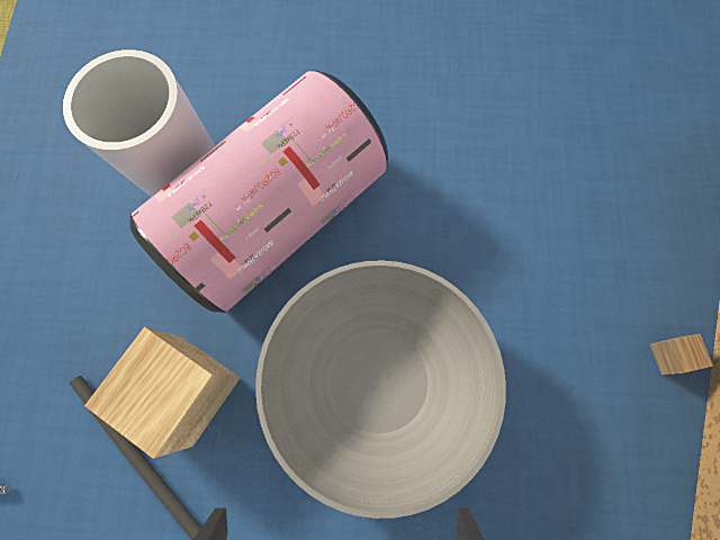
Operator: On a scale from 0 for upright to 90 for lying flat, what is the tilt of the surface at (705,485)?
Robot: 0°
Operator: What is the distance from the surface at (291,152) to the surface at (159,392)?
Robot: 12 cm
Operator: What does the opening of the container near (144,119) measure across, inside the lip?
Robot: 5 cm
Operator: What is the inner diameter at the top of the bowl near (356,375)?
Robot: 11 cm
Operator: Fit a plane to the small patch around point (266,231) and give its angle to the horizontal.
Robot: 51°
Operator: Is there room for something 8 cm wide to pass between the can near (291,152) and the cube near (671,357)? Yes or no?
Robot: yes
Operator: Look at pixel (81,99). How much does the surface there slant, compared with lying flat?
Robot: 89°
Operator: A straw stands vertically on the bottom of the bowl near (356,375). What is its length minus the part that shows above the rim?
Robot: 4 cm
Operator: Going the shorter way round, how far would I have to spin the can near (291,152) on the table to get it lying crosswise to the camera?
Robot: 43°
